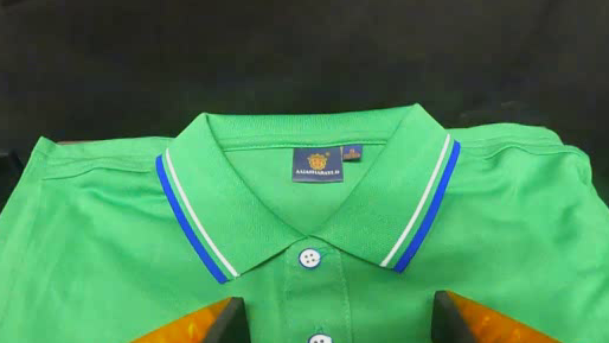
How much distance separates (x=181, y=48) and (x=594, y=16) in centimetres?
76.0

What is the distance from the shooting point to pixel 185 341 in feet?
0.363

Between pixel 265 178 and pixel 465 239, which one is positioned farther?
pixel 265 178

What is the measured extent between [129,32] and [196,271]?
0.543 metres

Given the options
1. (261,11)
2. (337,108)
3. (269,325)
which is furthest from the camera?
(337,108)

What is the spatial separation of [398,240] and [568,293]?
8.5cm

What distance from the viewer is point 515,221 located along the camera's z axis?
0.164 metres

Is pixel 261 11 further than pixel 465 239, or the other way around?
pixel 261 11

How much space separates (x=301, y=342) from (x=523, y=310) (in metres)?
0.093

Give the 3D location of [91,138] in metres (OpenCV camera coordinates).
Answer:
(-0.439, -0.069, 0.694)

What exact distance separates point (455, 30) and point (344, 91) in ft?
0.755

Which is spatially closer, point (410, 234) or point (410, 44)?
point (410, 234)

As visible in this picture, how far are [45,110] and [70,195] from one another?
2.007 ft

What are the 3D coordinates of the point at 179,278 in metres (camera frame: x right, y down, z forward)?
(-0.056, 0.055, 0.158)

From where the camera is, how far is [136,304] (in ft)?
0.489

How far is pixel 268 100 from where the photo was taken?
65.7 cm

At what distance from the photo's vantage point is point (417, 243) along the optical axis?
0.159m

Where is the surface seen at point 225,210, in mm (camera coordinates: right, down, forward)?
(-37, 21, 177)

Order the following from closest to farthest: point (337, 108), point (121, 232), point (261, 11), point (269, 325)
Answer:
1. point (269, 325)
2. point (121, 232)
3. point (261, 11)
4. point (337, 108)

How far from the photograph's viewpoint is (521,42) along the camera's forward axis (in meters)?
0.570

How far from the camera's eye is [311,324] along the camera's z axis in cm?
13.9

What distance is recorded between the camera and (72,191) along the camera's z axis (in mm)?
197

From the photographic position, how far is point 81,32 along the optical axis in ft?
1.727
